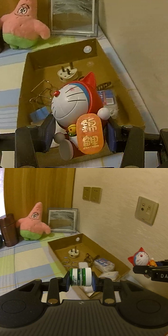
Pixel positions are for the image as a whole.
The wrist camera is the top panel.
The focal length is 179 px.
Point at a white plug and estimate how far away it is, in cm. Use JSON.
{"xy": [68, 74], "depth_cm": 47.5}
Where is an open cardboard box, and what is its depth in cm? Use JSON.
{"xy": [129, 99], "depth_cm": 32.1}
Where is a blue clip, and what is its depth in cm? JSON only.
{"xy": [38, 115], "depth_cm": 37.4}
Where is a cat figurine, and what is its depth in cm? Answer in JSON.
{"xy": [77, 111], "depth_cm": 12.3}
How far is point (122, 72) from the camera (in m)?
0.49
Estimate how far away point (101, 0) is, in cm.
64.1
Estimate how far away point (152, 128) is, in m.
0.33
